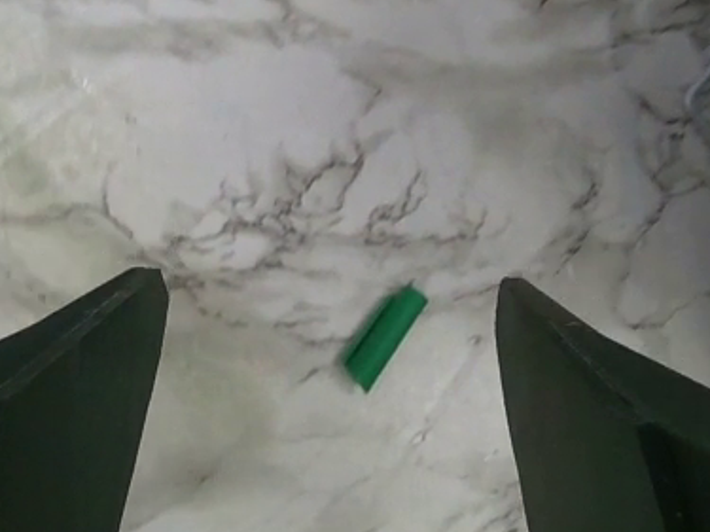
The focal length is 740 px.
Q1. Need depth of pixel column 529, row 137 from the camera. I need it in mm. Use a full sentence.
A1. The distance from the camera to pixel column 529, row 137 comes out to 302 mm.

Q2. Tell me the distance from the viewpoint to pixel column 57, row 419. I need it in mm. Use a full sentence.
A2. Looking through the camera, pixel column 57, row 419 is about 102 mm away.

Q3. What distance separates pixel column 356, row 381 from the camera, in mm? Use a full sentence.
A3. From the look of it, pixel column 356, row 381 is 279 mm from the camera.

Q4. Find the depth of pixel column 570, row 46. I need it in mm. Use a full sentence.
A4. The distance from the camera to pixel column 570, row 46 comes out to 305 mm.

